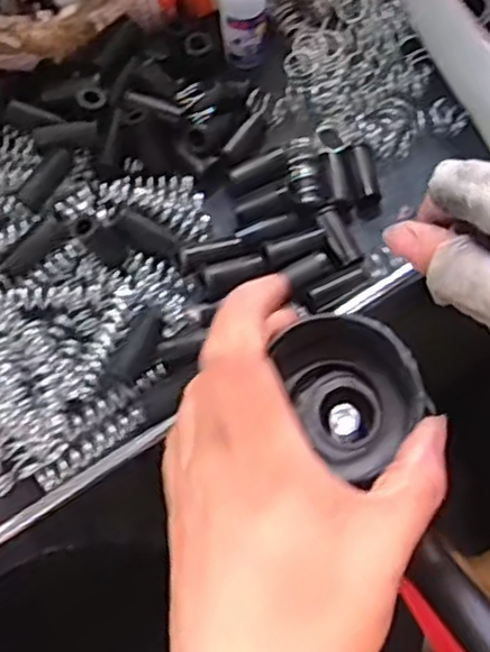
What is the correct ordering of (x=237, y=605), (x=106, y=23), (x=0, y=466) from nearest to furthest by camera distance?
(x=237, y=605)
(x=0, y=466)
(x=106, y=23)

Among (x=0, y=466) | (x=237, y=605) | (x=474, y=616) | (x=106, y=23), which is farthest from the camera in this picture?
(x=106, y=23)

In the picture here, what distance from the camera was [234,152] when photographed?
0.40 meters

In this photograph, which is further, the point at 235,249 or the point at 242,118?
the point at 242,118

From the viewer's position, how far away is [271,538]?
0.25m

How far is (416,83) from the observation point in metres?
0.41

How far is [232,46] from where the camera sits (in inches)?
16.59

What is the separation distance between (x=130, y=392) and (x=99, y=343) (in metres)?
0.03

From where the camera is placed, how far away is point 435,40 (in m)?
0.41

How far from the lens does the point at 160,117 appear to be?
1.325 feet

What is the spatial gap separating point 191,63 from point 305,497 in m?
0.26

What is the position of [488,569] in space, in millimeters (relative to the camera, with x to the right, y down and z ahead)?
(182, 178, 596)

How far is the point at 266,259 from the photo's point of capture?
379 millimetres

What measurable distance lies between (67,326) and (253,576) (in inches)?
6.86

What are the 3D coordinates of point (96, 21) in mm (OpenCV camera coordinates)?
(-79, -160, 391)

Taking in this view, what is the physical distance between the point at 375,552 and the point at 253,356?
0.07 metres

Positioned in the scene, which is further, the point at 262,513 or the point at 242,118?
the point at 242,118

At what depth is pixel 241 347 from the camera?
0.841 ft

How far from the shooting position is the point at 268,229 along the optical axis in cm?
38.7

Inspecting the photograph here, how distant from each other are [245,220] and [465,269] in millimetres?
137

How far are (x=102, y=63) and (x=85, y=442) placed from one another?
19.4 cm

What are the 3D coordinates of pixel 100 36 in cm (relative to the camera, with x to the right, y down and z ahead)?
(-7.7, -15.4, 39.7)

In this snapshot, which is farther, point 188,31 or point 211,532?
point 188,31
